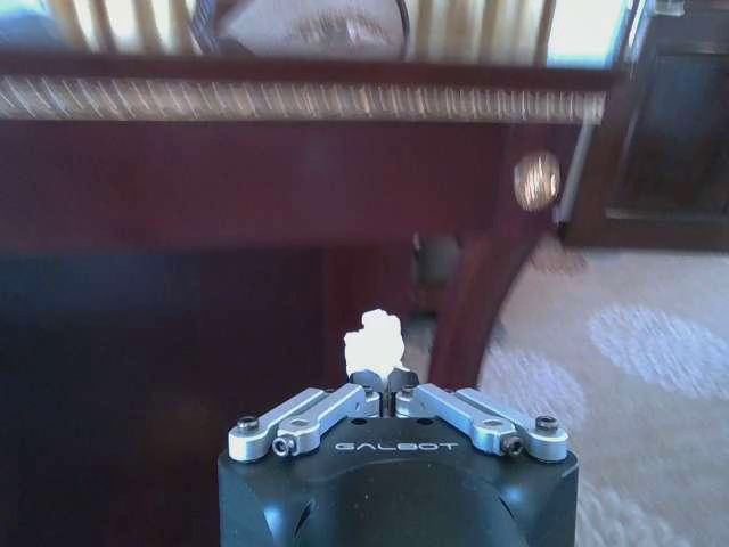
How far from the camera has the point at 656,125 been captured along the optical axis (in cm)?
168.6

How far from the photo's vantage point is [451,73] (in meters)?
0.359

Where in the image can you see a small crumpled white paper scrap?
(375, 337)

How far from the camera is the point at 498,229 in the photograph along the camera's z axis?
0.449 metres

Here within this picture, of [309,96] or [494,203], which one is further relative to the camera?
[494,203]

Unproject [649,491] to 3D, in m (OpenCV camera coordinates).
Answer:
(0.607, 0.453, 0.926)

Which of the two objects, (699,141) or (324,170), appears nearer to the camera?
(324,170)

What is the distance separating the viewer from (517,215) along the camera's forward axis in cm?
44.1

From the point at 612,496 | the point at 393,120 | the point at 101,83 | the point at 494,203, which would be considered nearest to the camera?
the point at 101,83

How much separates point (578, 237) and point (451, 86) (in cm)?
180.3

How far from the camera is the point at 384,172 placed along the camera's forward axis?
395mm

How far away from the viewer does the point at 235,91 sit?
13.23 inches

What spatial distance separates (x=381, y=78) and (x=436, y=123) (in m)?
0.063

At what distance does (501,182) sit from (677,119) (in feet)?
5.636

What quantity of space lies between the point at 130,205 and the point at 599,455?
3.538 feet

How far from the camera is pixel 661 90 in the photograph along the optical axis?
5.322 feet

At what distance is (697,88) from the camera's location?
1.620 metres

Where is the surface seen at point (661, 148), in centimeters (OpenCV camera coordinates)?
(118.4, -50.0, 174.0)
